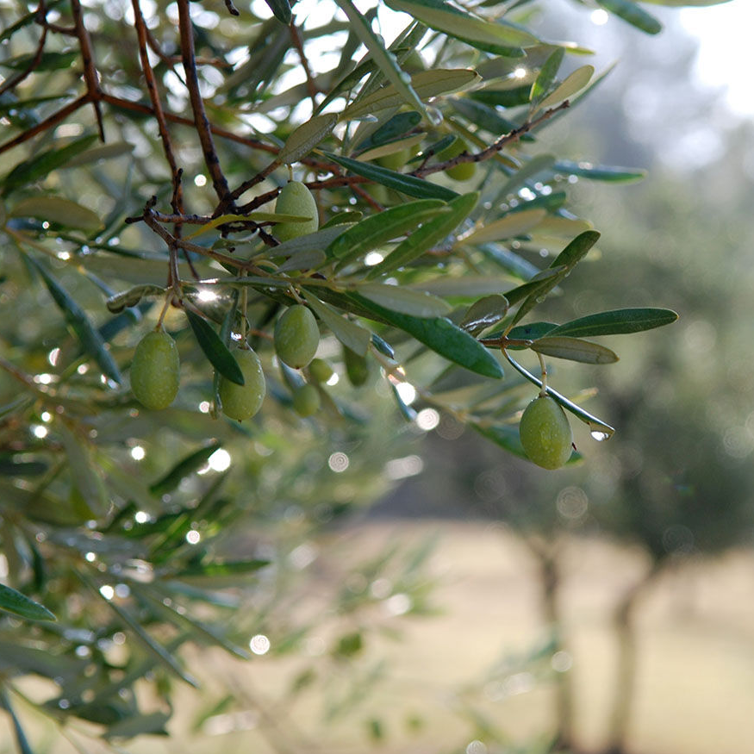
The camera sees the sunlit leaf at (439, 337) at a depth of 36.8 centimetres.
Looking through the camera, pixel (173, 539) is about 53.7 centimetres away.
The range from the camera to the olive fruit at (155, 370) is 39.1 centimetres.
Seen from the camera, pixel (492, 414) lies at a depth of 53.3 centimetres.
